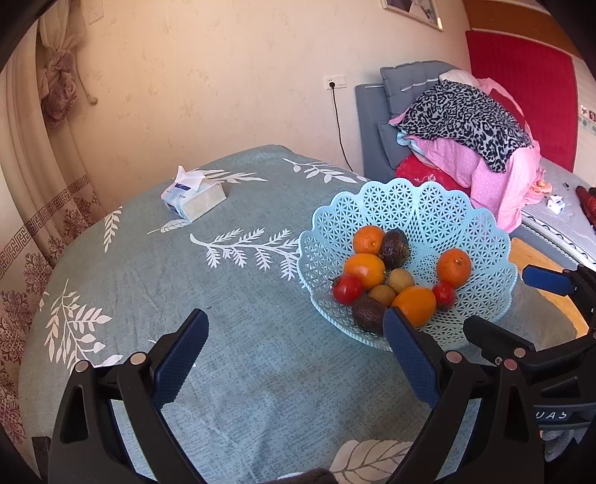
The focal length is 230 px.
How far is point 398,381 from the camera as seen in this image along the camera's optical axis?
0.469ft

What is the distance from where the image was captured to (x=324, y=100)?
1232 mm

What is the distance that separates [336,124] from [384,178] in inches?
20.00

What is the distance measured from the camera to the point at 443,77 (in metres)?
1.179

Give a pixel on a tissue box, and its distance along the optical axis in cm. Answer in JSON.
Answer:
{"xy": [193, 196], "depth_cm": 38.0}

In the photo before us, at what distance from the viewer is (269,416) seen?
0.140 metres

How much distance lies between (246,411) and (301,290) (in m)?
0.136

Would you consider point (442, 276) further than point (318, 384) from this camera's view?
Yes

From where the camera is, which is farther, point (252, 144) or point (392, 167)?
point (392, 167)

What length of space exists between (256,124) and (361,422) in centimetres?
130.4

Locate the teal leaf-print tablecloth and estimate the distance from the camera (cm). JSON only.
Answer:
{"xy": [149, 283], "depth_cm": 28.8}

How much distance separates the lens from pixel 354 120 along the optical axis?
140.3 centimetres

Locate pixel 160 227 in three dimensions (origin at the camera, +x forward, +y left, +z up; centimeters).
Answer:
(40.1, 27.0, 3.7)

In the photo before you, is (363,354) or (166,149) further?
(166,149)

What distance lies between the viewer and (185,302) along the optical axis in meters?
0.252

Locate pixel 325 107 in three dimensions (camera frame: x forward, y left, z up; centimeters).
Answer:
(125.9, -18.7, 88.4)

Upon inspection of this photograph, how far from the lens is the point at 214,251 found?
1.037ft

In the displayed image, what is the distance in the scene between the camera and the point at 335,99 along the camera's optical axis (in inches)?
49.64

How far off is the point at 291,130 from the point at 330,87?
0.410m

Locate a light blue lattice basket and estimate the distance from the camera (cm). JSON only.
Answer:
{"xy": [439, 209], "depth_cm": 23.7}
